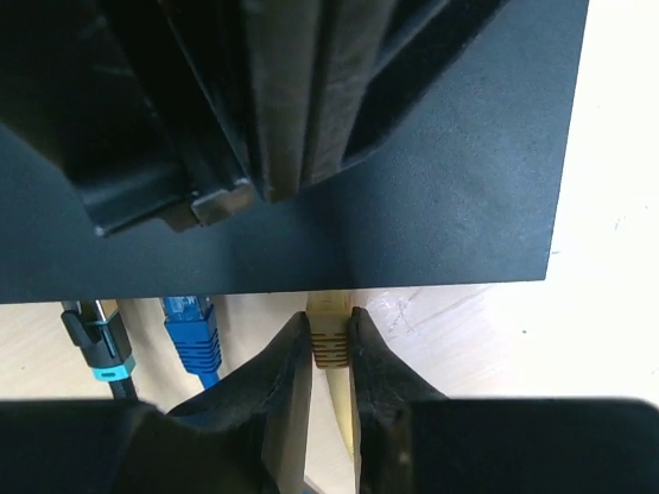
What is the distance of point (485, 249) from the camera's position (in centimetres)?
13.4

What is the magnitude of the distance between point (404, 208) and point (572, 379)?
95mm

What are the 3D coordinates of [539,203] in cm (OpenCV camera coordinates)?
(5.8, -1.2, 12.8)

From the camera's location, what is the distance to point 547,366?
6.35 inches

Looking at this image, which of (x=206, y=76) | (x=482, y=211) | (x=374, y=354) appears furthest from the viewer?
(x=482, y=211)

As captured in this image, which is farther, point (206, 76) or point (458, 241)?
point (458, 241)

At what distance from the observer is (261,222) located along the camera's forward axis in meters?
0.13

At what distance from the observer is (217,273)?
138mm

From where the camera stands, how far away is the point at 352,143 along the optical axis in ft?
0.23

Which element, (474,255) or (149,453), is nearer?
(149,453)

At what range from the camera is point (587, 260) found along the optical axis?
14.2 cm

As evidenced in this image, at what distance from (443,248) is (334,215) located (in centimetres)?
3.3

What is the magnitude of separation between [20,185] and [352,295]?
0.325 ft

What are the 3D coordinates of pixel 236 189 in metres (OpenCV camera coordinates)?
(-0.011, -0.007, 0.059)

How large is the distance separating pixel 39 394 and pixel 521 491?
0.652ft

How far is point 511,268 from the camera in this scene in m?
0.14

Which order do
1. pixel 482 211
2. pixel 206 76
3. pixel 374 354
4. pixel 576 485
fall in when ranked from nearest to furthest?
pixel 576 485, pixel 206 76, pixel 374 354, pixel 482 211

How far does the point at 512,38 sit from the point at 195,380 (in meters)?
0.15

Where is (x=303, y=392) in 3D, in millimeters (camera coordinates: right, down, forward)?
(-6, 34, 110)

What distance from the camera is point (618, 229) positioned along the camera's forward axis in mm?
137

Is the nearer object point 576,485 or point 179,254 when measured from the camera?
point 576,485

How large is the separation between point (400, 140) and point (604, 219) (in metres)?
0.07

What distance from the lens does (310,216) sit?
0.424ft
